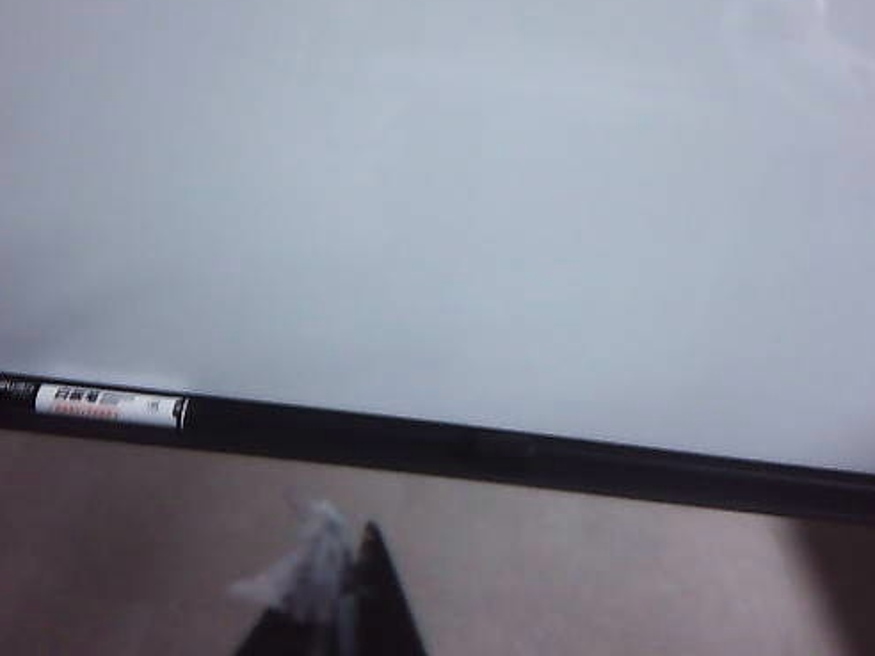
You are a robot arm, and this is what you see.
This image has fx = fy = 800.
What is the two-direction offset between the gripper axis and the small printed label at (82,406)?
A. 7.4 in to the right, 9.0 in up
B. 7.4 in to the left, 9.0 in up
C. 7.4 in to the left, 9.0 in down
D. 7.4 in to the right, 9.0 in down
C
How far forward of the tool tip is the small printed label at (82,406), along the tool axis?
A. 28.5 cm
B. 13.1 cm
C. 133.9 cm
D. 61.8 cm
A
